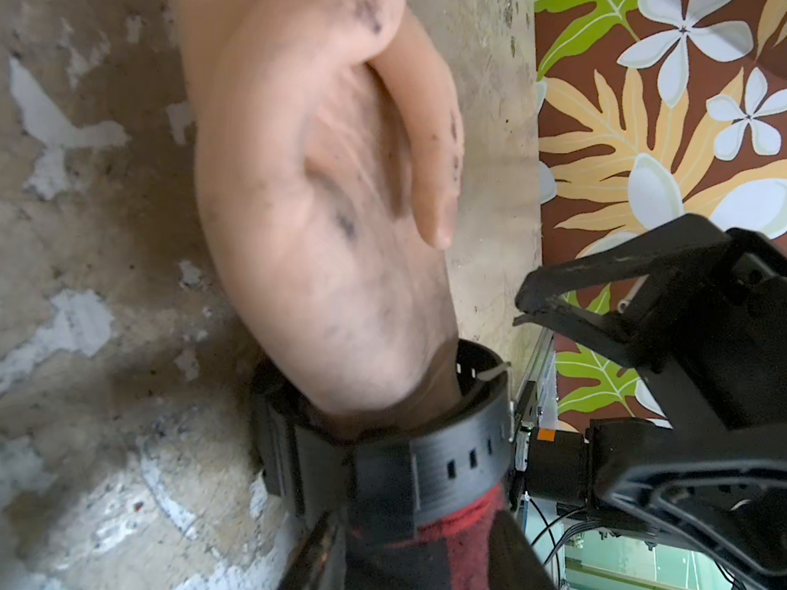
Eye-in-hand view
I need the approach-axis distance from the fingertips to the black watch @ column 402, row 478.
Roughly 9 mm

